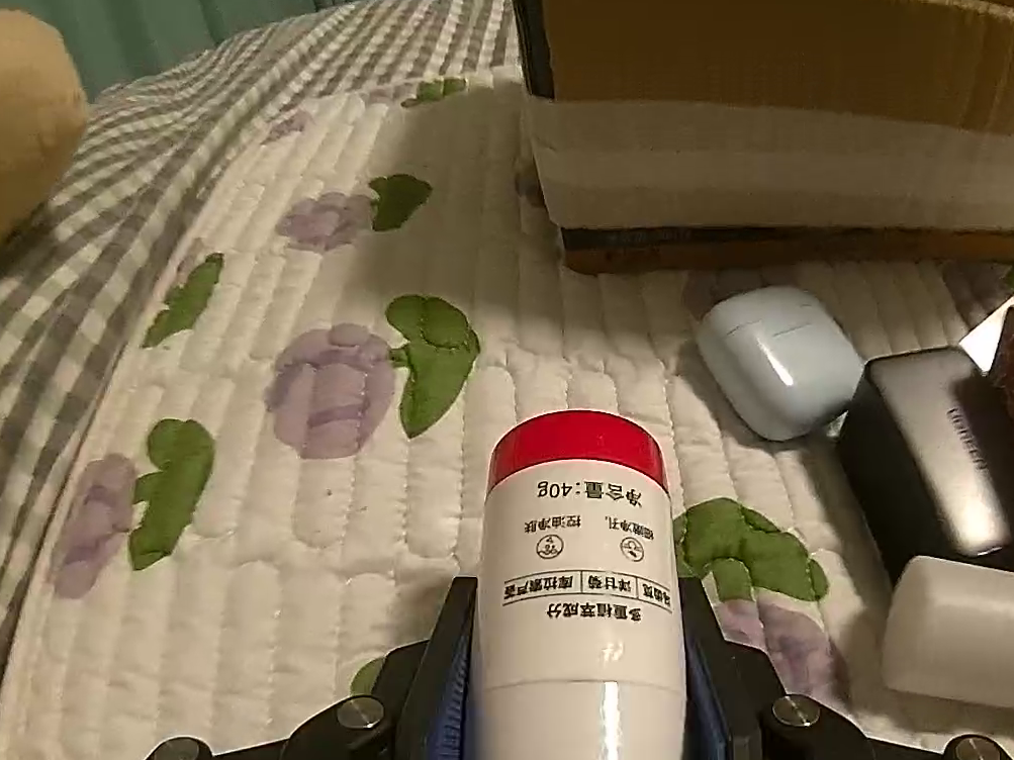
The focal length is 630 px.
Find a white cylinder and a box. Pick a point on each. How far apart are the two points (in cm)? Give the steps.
White cylinder: pixel (577, 679), depth ≈ 8.0 cm
Box: pixel (751, 81), depth ≈ 14.9 cm
Offset across the image ≈ 14.2 cm
Depth offset = 14.9 - 8.0 = 6.9 cm
Total distance = √(offset across the image² + depth offset²) = √(14.2² + 6.9²) = 15.8 cm
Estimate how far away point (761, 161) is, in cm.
17.2
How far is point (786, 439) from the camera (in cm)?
17.6
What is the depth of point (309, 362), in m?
0.178
